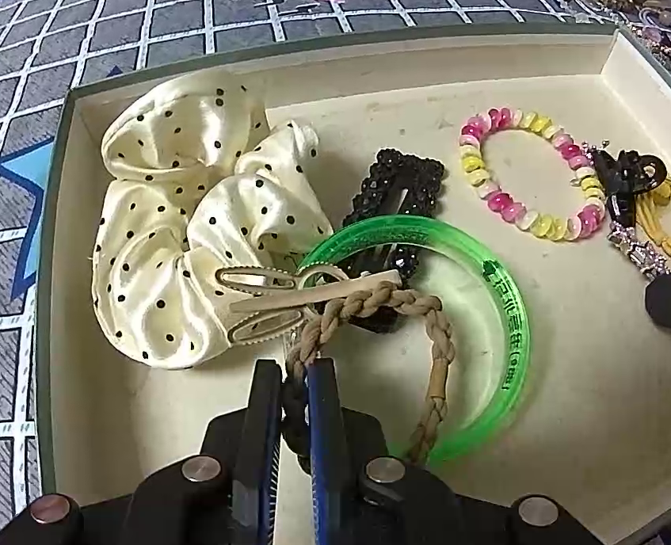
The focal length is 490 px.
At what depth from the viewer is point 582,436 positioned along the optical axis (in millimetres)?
143

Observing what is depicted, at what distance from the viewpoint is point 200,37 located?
0.249 m

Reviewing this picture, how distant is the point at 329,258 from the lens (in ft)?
0.487

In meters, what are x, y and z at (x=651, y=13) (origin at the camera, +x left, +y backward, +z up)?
(-0.275, -0.309, 0.213)

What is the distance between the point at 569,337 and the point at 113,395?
0.155m

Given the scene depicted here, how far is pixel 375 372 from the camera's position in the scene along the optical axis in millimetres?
151

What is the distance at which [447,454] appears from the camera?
132 millimetres

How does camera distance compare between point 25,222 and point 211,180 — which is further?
point 25,222

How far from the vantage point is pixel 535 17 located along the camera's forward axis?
27.7 cm

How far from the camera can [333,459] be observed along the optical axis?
0.084 meters

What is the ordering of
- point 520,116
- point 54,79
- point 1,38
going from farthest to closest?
point 1,38 → point 54,79 → point 520,116

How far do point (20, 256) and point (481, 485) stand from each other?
7.54 inches

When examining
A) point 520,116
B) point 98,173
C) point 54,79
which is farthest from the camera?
point 54,79

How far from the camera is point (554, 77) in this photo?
238 mm

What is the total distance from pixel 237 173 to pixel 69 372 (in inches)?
3.17

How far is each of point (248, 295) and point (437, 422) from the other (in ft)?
0.214

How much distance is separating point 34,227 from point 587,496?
0.235m

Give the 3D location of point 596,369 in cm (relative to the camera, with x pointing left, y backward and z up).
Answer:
(-9.3, -15.4, -3.5)

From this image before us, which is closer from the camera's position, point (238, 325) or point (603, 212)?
point (238, 325)

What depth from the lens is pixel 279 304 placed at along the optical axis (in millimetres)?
137

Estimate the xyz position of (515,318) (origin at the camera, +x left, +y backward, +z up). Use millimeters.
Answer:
(-56, -145, -15)

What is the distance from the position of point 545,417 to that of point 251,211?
11.6cm

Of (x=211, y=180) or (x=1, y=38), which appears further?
(x=1, y=38)
